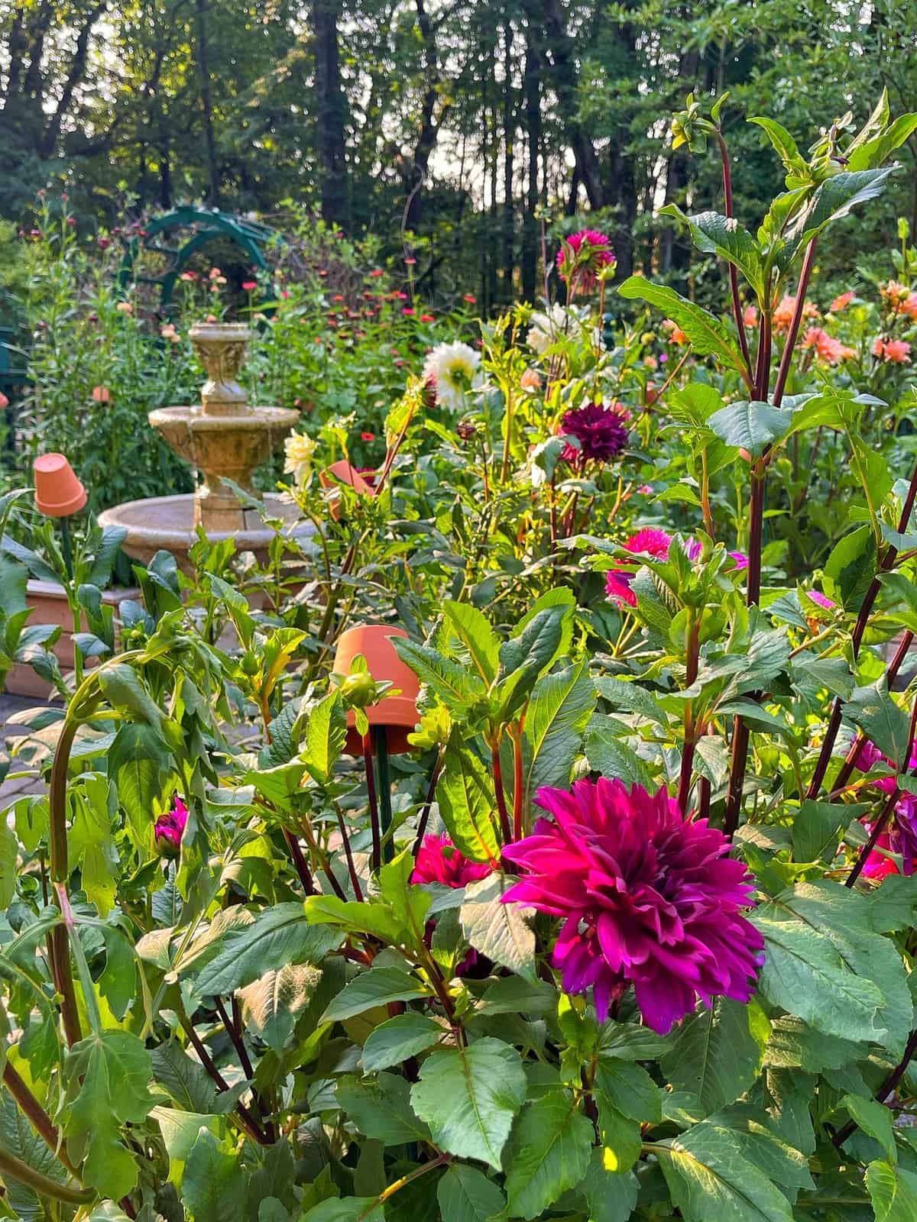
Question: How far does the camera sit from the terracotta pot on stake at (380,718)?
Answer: 1.60 meters

